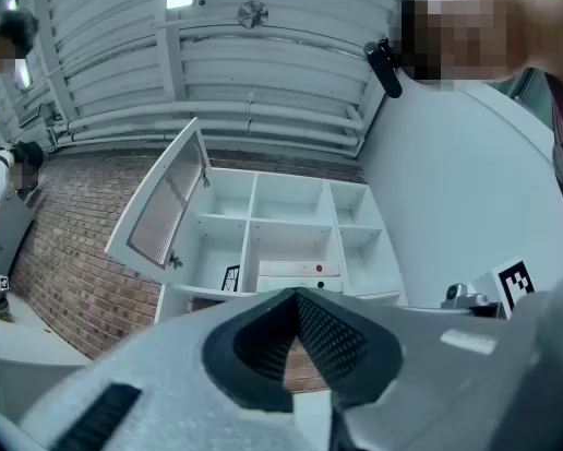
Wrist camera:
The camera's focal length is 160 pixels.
In this picture, how far from the camera is point (x=411, y=248)?
Answer:
Around 88.9 centimetres.
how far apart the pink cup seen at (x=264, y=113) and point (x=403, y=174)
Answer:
I'd need a view that shows the pink cup, and this one doesn't.
What is the depth value of point (x=297, y=143)?
Answer:
Around 138.8 centimetres.
Where in the image do you see the cabinet door, and how far from the camera (in centimeters)?
Answer:
(x=160, y=205), 49.7 centimetres
